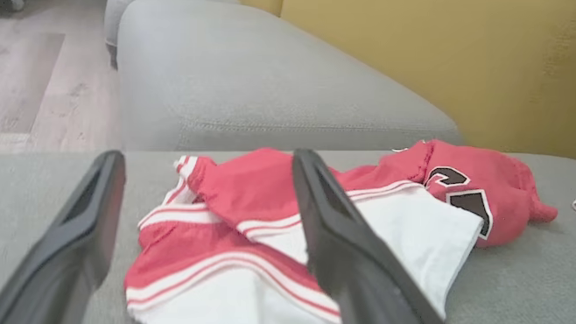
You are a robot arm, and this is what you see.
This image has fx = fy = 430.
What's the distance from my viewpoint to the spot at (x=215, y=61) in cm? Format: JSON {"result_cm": 80.5}
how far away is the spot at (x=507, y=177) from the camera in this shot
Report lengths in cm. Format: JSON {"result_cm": 46.4}
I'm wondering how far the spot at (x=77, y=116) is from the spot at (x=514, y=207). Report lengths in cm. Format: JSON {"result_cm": 123.5}
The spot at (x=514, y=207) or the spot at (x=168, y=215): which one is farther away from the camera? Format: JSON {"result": "spot at (x=514, y=207)"}
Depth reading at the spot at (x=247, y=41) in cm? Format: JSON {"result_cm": 97.3}
